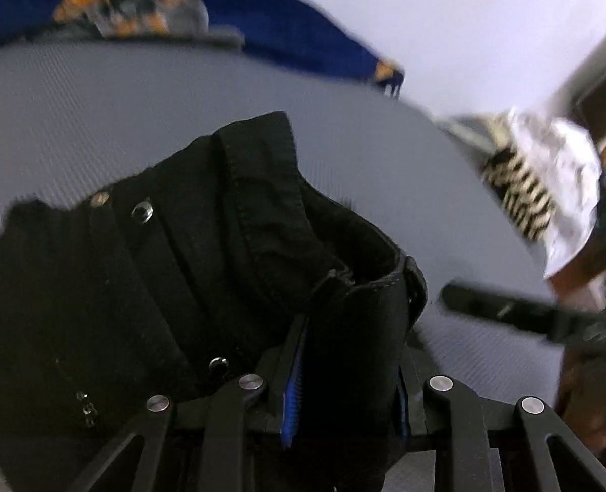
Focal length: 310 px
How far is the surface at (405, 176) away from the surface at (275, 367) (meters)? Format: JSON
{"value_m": 0.394}
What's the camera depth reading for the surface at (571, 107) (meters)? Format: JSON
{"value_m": 0.892}
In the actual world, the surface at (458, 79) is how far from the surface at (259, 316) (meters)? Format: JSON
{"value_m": 0.839}
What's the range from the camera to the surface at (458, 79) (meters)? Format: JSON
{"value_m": 0.679}
